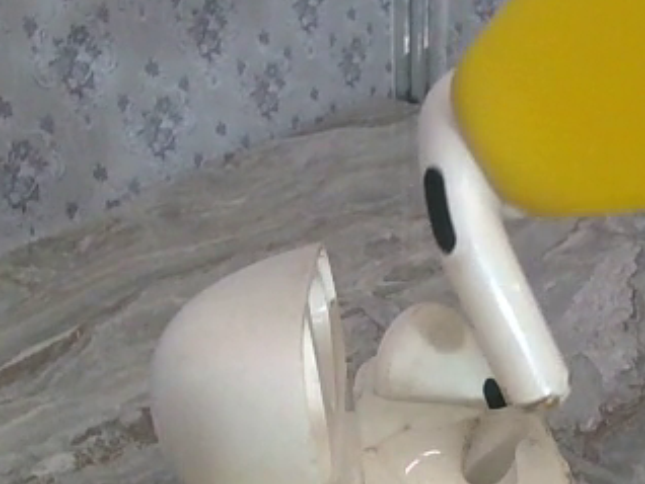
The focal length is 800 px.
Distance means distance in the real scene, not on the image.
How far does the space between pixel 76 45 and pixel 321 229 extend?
0.678ft

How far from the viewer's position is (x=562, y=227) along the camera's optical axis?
1.768 ft

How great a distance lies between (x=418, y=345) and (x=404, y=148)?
60.1 cm

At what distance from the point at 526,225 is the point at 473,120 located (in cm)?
49.4

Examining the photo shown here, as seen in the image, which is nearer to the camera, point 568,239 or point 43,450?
point 43,450

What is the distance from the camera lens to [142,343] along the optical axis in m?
0.45

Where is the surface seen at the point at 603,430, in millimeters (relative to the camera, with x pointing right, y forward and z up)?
(132, 359, -89)

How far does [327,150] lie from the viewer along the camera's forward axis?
0.68 m

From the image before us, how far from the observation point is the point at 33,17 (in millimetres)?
545

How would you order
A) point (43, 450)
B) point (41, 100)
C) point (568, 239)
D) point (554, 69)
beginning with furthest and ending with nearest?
point (41, 100) > point (568, 239) > point (43, 450) > point (554, 69)

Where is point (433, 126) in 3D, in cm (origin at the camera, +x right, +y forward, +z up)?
(1.0, 7.2, 1.1)

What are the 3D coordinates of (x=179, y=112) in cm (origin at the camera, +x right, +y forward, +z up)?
(-10.9, 65.3, 10.2)

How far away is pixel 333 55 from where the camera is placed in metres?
0.77

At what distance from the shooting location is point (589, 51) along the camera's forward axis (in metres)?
0.06

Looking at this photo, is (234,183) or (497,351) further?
(234,183)

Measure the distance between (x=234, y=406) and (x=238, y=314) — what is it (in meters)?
0.01

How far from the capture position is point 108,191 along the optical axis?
0.62 m

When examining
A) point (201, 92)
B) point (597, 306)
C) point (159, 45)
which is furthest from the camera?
point (201, 92)

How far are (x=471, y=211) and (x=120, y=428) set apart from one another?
0.35 meters

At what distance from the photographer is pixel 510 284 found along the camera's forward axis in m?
0.07

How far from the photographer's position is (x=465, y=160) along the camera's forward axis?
0.230 feet

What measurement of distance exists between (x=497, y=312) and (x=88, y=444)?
0.34 m

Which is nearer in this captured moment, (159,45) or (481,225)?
(481,225)
